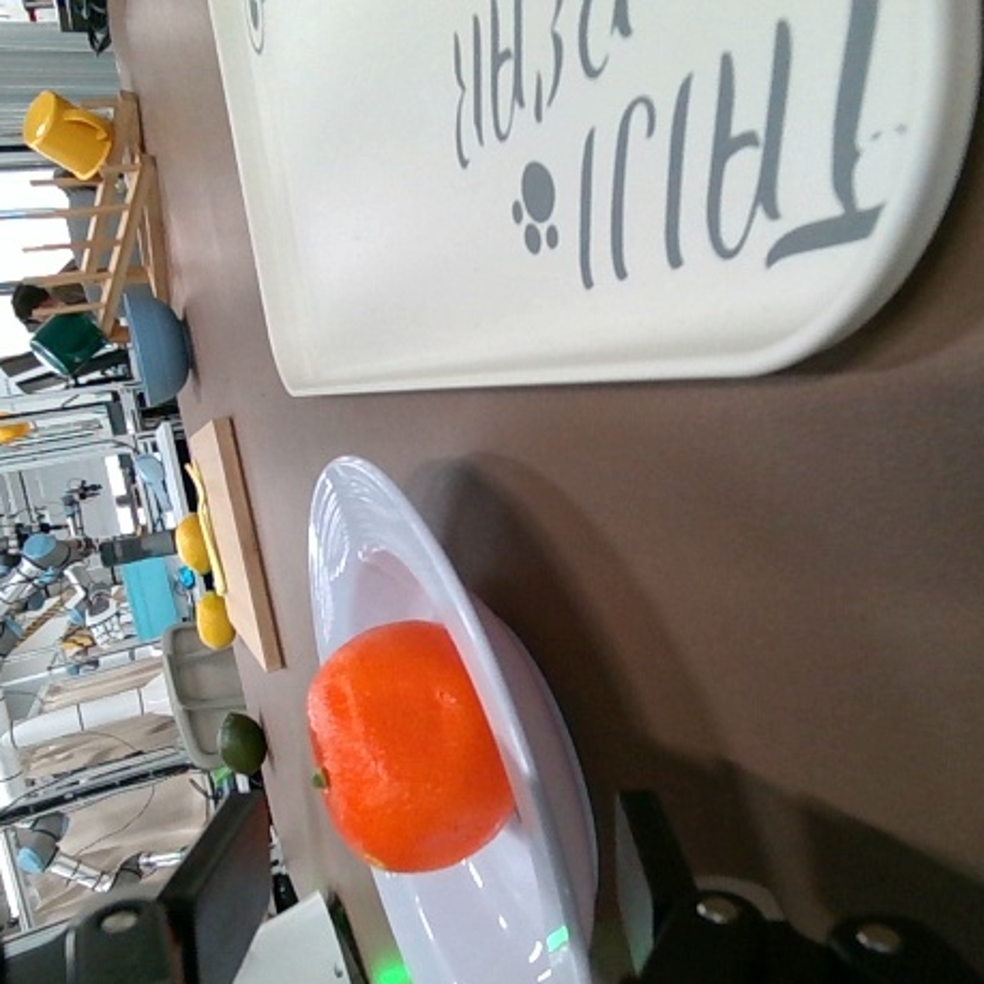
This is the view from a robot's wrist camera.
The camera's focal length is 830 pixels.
### How big is the sideways gap from the hand to the plate at <494, 931>, and which way?
Right: 1.1 centimeters

### If the gripper moves 13 centimeters in the direction it points, is it still short of the plate at <494, 931>, or not? Write 1 for yes and 0 for no.
0

### In this picture, the orange at <412, 781> is left of the gripper or right?
Left

### Still short of the orange at <412, 781> after the jaws advance 8 centimeters straight ahead? Write 1 for yes and 0 for no.
0

### Looking at the wrist camera feed, what's the up/down separation between the plate at <494, 931> and the gripper's pointing line?
Down: 9.4 centimeters

